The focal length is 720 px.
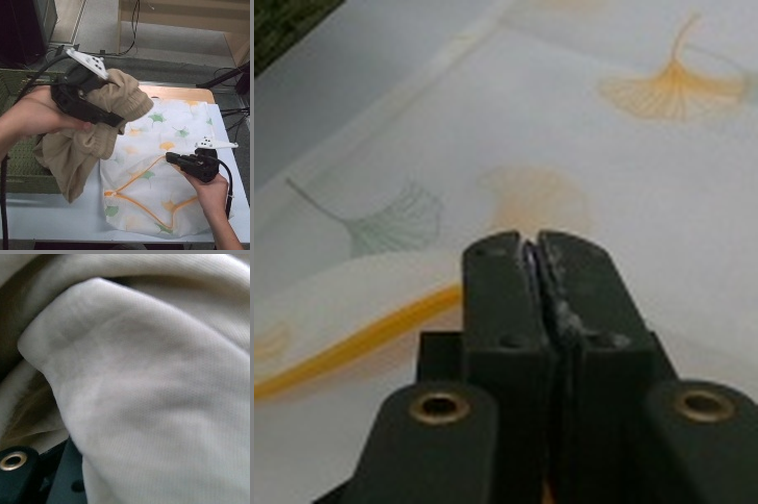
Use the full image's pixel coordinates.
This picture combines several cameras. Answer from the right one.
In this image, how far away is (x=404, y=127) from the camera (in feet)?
1.01

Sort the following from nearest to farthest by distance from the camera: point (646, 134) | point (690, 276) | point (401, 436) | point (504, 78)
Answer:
point (401, 436) < point (690, 276) < point (646, 134) < point (504, 78)

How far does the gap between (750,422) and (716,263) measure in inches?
6.22

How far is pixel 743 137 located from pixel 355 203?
0.486ft

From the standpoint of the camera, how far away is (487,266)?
0.10 m

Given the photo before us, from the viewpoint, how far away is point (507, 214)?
26.1cm

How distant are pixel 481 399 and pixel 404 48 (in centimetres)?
29.9

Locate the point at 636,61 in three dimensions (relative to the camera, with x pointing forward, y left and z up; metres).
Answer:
(0.293, -0.052, 0.076)

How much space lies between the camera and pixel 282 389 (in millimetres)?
234

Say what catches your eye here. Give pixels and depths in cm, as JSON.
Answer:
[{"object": "orange zipper", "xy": [265, 386], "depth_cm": 23.6}]

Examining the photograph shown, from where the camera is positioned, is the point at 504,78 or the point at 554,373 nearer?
the point at 554,373

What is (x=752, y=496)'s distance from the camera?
0.06 m

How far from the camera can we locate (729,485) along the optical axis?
0.202 feet

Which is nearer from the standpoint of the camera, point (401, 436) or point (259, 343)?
point (401, 436)

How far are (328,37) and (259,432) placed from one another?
8.84 inches

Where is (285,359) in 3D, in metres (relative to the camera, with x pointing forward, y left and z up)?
(0.239, 0.074, -0.036)

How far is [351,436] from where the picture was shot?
21.5 centimetres

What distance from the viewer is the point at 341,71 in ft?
1.15
